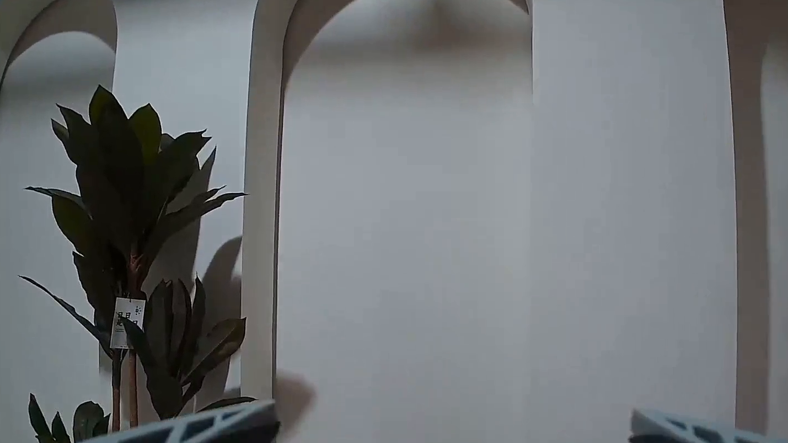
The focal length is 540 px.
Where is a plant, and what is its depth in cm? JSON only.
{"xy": [168, 340], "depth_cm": 135.5}
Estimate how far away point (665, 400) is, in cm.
127.9
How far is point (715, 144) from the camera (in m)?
1.290
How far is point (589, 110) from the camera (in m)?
1.346
